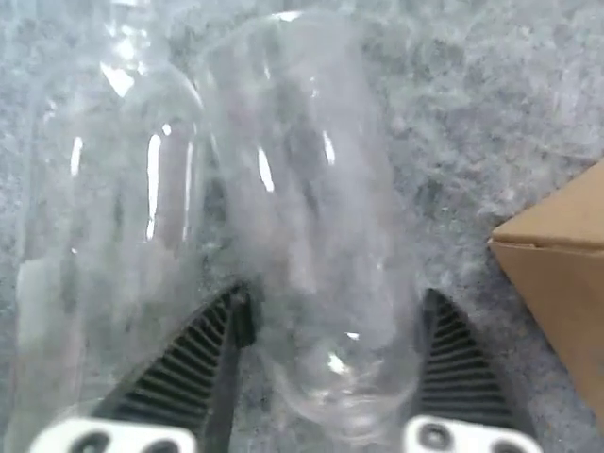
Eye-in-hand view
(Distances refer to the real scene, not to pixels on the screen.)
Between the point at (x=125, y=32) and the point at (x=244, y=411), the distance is 125 mm.
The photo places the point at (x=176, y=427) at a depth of 92 mm.
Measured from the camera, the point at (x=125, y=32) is 134 mm away.
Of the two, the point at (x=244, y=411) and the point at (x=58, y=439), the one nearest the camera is the point at (x=58, y=439).
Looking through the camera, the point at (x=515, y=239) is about 126 mm away.
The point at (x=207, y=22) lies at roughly 136 mm from the camera.
